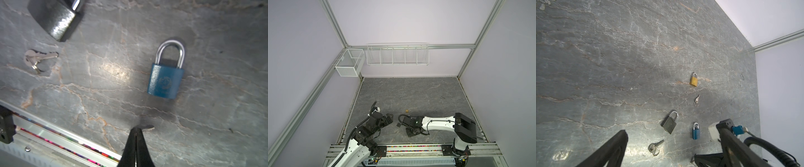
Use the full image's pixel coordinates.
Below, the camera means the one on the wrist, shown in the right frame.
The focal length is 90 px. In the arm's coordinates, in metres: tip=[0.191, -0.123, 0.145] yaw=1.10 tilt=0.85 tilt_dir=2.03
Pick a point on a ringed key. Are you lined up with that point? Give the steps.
Ringed key: pixel (655, 145)
Going straight down, the gripper lands at: (635, 117)
Offset right in the picture ≈ 0.048 m
Offset up in the picture ≈ -0.062 m
Picture right, in the arm's axes = (cos(yaw), sin(yaw)) = (cos(1.10), sin(1.10)) = (0.454, 0.891)
Picture up, in the arm's axes = (-sin(yaw), cos(yaw)) = (-0.891, 0.454)
Move = offset right × picture right + offset up × picture up = 0.048 × (0.454, 0.891) + (-0.062) × (-0.891, 0.454) = (0.077, 0.015) m
Goal = tip + move = (0.191, -0.123) + (0.077, 0.015) = (0.268, -0.108) m
Length of the move = √(0.077² + 0.015²) = 0.078 m
Lined up (within 0.02 m)? 0.078 ≥ 0.02, so no
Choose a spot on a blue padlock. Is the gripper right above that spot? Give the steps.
Blue padlock: pixel (695, 132)
Going straight down, the gripper lands at: (635, 117)
Offset right in the picture ≈ 0.172 m
Offset up in the picture ≈ -0.053 m
Picture right, in the arm's axes = (cos(yaw), sin(yaw)) = (cos(1.10), sin(1.10)) = (0.454, 0.891)
Picture up, in the arm's axes = (-sin(yaw), cos(yaw)) = (-0.891, 0.454)
Move = offset right × picture right + offset up × picture up = 0.172 × (0.454, 0.891) + (-0.053) × (-0.891, 0.454) = (0.125, 0.129) m
Goal = tip + move = (0.191, -0.123) + (0.125, 0.129) = (0.316, 0.006) m
Length of the move = √(0.125² + 0.129²) = 0.180 m
Lined up (within 0.02 m)? 0.180 ≥ 0.02, so no
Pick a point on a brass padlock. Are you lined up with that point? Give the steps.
Brass padlock: pixel (694, 81)
Going straight down, the gripper lands at: (635, 117)
Offset right in the picture ≈ 0.172 m
Offset up in the picture ≈ 0.090 m
Picture right, in the arm's axes = (cos(yaw), sin(yaw)) = (cos(1.10), sin(1.10)) = (0.454, 0.891)
Picture up, in the arm's axes = (-sin(yaw), cos(yaw)) = (-0.891, 0.454)
Move = offset right × picture right + offset up × picture up = 0.172 × (0.454, 0.891) + 0.090 × (-0.891, 0.454) = (-0.002, 0.194) m
Goal = tip + move = (0.191, -0.123) + (-0.002, 0.194) = (0.189, 0.071) m
Length of the move = √((-0.002)² + 0.194²) = 0.194 m
Lined up (within 0.02 m)? 0.194 ≥ 0.02, so no
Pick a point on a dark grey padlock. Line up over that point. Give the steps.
Dark grey padlock: pixel (670, 124)
Going straight down, the gripper lands at: (635, 117)
Offset right in the picture ≈ 0.081 m
Offset up in the picture ≈ -0.020 m
Picture right, in the arm's axes = (cos(yaw), sin(yaw)) = (cos(1.10), sin(1.10)) = (0.454, 0.891)
Picture up, in the arm's axes = (-sin(yaw), cos(yaw)) = (-0.891, 0.454)
Move = offset right × picture right + offset up × picture up = 0.081 × (0.454, 0.891) + (-0.020) × (-0.891, 0.454) = (0.055, 0.063) m
Goal = tip + move = (0.191, -0.123) + (0.055, 0.063) = (0.246, -0.060) m
Length of the move = √(0.055² + 0.063²) = 0.084 m
Lined up before moving (within 0.02 m)? 0.084 ≥ 0.02, so no
